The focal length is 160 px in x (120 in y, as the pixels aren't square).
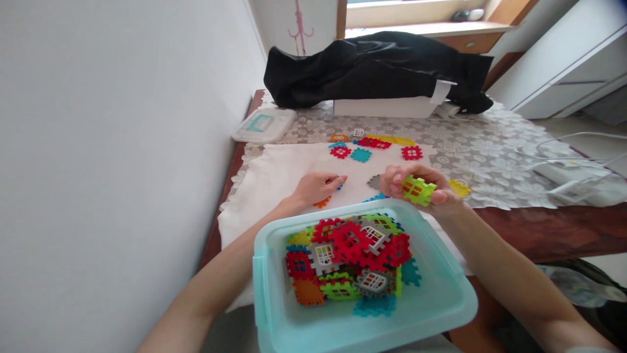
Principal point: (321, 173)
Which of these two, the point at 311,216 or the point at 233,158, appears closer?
the point at 311,216

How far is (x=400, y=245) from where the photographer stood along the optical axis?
0.231 m

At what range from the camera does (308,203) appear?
324mm

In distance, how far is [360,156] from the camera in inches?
17.88

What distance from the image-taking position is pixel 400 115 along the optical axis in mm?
578

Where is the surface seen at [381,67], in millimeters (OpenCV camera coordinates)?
(159, -373, 412)

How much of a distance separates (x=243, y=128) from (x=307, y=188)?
43.6cm

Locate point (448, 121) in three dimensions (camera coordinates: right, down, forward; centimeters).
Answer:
(45.3, -25.0, 55.4)

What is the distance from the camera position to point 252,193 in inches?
15.04

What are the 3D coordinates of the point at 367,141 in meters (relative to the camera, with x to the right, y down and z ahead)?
(0.139, -0.129, 0.471)

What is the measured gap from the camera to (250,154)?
0.488 meters

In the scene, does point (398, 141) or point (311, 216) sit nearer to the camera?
point (311, 216)

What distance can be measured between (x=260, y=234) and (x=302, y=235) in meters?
0.102

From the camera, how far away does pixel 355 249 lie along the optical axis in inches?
8.57

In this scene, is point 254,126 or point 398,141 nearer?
point 398,141

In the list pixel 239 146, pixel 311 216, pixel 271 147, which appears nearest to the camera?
pixel 311 216

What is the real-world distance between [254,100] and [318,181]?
2.226 ft

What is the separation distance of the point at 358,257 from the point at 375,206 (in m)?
0.099

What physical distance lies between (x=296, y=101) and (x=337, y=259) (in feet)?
2.066

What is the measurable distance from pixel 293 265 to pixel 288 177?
24.5 cm

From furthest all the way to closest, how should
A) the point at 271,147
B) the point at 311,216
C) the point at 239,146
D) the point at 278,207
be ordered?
the point at 239,146
the point at 271,147
the point at 278,207
the point at 311,216

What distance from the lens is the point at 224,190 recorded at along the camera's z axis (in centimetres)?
41.7

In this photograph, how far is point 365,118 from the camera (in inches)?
22.92
